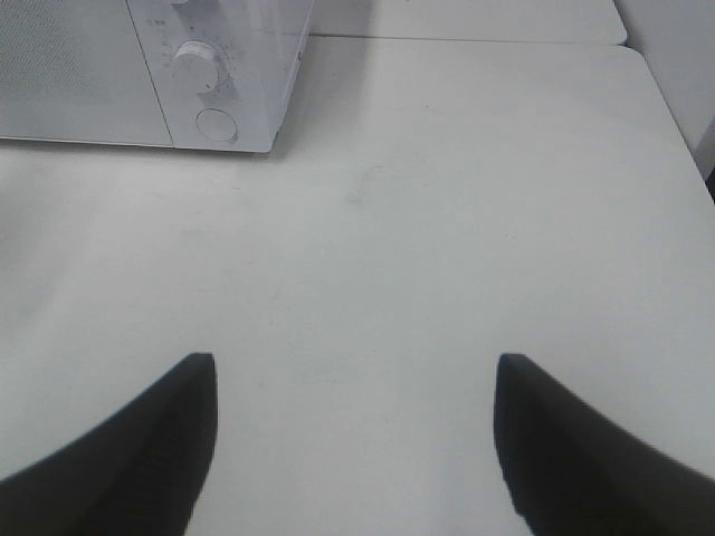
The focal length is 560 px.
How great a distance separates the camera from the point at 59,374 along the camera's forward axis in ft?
1.287

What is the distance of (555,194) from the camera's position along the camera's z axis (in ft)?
1.672

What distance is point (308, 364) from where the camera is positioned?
0.397 m

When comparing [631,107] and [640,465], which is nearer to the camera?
[640,465]

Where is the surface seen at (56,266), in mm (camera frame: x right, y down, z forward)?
(-244, 16, 456)

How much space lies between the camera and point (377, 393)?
0.382 m

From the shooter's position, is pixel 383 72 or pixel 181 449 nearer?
pixel 181 449

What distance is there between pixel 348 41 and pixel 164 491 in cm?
66.4

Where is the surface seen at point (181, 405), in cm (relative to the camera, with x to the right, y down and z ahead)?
(-3.0, 2.7, 9.4)

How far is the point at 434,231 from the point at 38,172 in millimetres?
374

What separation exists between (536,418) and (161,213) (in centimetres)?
44.9

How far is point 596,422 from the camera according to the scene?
90mm

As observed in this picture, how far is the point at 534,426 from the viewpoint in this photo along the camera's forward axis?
10.0 centimetres

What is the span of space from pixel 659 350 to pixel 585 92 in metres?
0.326

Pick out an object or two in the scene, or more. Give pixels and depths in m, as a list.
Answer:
- microwave (113, 67): 0.470 m

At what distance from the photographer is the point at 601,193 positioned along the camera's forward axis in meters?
0.511

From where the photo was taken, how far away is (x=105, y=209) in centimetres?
49.8

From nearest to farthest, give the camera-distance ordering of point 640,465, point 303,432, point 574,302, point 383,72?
1. point 640,465
2. point 303,432
3. point 574,302
4. point 383,72
